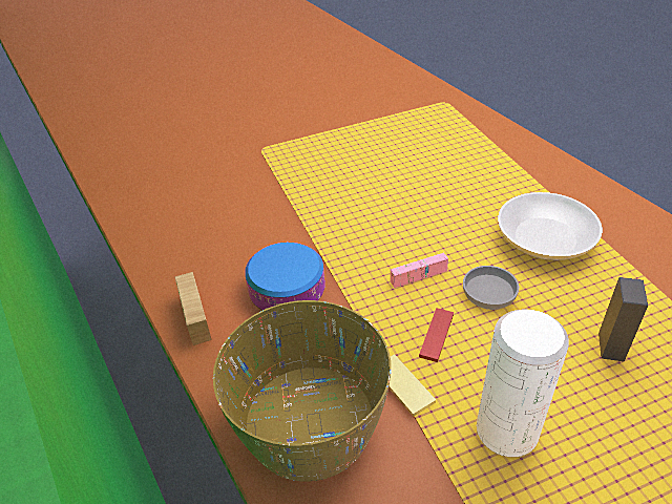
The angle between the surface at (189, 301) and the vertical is 90 degrees.
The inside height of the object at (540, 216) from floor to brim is 21 millimetres.
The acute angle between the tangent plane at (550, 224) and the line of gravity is 89 degrees.
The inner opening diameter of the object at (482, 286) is 54 millimetres.
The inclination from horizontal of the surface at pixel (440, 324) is 0 degrees.
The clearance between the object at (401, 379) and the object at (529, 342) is 40 millimetres.
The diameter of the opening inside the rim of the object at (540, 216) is 108 millimetres.
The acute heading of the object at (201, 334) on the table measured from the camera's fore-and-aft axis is 18 degrees.
